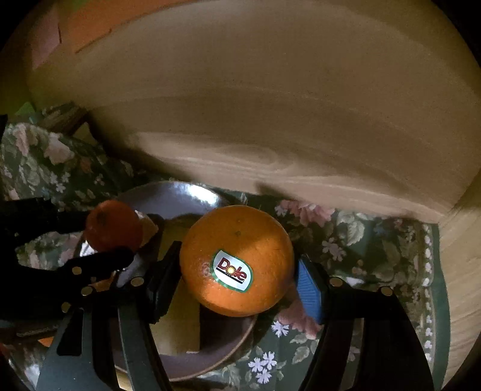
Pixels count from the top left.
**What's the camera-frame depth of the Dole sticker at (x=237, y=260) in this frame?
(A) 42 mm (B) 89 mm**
(B) 89 mm

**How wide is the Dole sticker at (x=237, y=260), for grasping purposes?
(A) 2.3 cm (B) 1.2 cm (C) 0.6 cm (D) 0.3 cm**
(A) 2.3 cm

